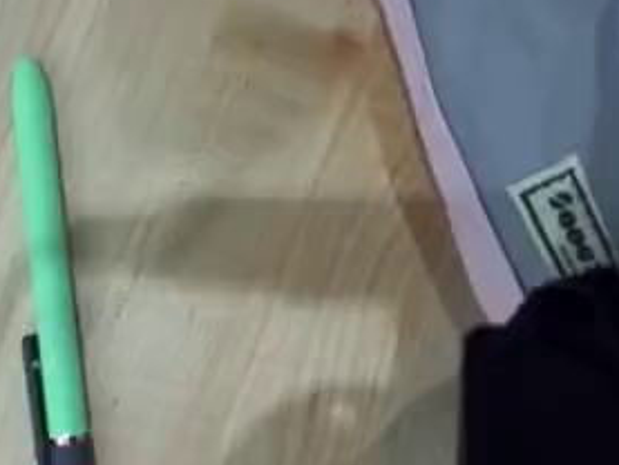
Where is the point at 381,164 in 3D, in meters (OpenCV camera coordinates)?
(0.023, -0.022, 0.260)

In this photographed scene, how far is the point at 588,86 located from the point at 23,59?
0.172 m

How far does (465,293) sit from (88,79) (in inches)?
5.31

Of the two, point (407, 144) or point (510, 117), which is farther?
point (407, 144)

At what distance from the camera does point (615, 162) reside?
0.173 metres

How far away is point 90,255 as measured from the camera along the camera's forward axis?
10.27 inches

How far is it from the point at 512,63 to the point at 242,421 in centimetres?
13.6

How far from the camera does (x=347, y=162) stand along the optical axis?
0.261m

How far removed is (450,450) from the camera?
250mm

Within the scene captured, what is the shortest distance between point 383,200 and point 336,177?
0.016 metres

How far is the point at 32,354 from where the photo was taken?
256 millimetres

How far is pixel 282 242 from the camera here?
0.259 m

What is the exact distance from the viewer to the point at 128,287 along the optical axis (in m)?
0.259

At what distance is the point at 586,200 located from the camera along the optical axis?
181 millimetres

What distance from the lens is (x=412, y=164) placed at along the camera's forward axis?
260mm

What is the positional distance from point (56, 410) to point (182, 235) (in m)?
0.061

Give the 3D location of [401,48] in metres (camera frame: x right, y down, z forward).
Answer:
(0.024, -0.048, 0.212)

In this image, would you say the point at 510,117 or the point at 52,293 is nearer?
the point at 510,117

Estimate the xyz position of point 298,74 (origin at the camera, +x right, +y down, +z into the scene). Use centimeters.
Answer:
(-0.3, -5.0, 26.4)

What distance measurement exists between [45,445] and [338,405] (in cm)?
8.4
